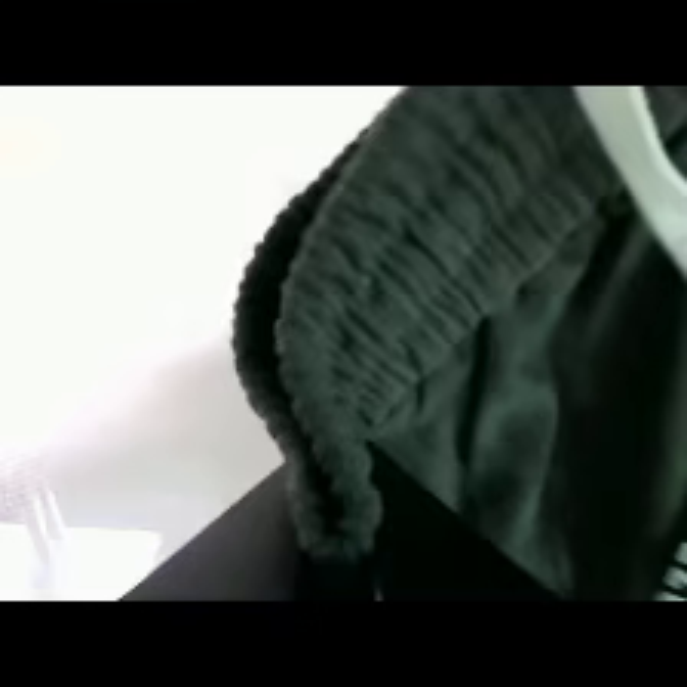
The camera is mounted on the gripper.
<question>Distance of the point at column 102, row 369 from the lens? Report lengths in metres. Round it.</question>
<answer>0.14 metres.</answer>
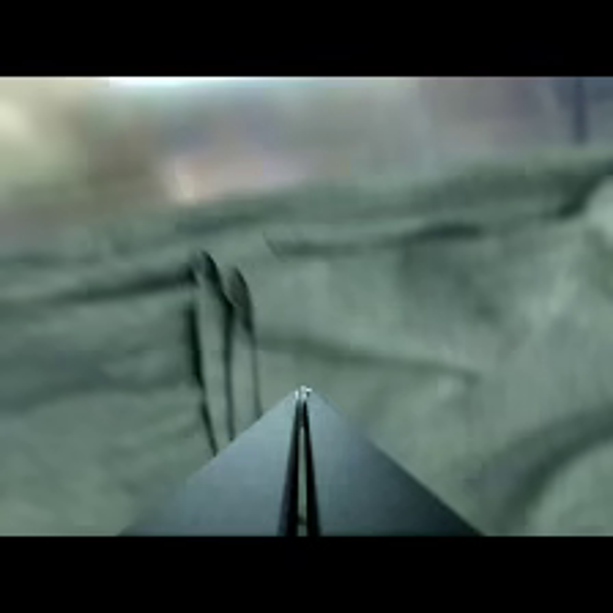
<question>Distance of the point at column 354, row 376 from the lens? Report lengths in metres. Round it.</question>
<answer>0.38 metres.</answer>
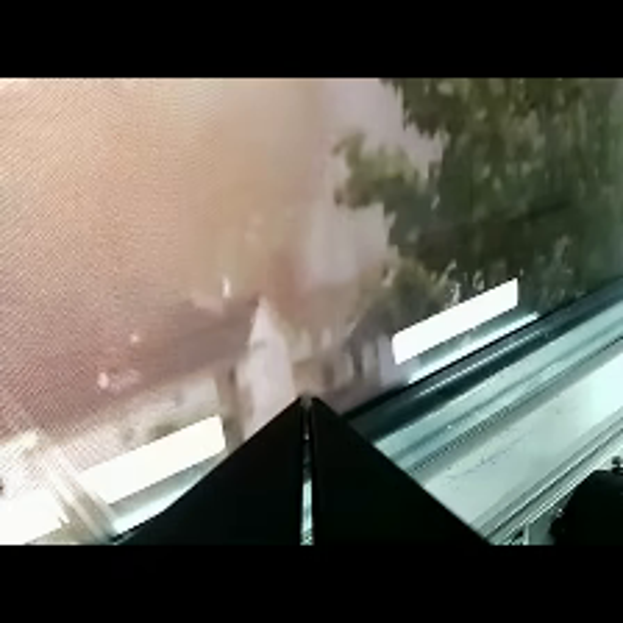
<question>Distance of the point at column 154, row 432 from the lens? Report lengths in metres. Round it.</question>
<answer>0.29 metres.</answer>
